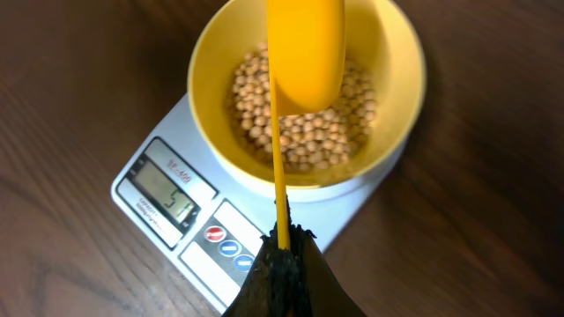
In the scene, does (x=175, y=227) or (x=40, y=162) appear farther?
(x=40, y=162)

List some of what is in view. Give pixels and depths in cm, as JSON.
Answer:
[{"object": "bowl", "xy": [212, 79], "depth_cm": 16.5}, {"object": "beans", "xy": [300, 132], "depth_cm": 17.2}]

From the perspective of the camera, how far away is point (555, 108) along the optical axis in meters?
0.20

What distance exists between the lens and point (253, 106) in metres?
0.17

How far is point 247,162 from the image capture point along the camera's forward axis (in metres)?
0.15

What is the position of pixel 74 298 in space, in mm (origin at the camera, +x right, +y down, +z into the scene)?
(-159, 110, 219)

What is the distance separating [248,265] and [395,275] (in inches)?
3.98

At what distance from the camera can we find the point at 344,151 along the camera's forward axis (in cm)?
17.3

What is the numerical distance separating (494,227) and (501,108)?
8.7 centimetres

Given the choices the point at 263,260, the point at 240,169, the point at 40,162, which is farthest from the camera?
the point at 40,162

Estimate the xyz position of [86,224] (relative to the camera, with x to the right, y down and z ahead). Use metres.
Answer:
(-0.156, 0.055, 0.230)

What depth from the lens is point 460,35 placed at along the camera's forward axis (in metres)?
0.22

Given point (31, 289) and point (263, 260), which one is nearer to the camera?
point (263, 260)

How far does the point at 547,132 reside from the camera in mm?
202

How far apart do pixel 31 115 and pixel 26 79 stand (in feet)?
0.12

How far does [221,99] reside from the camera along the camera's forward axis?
0.17 metres

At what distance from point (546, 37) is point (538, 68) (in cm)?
2.7

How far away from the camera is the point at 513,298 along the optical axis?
18.5cm
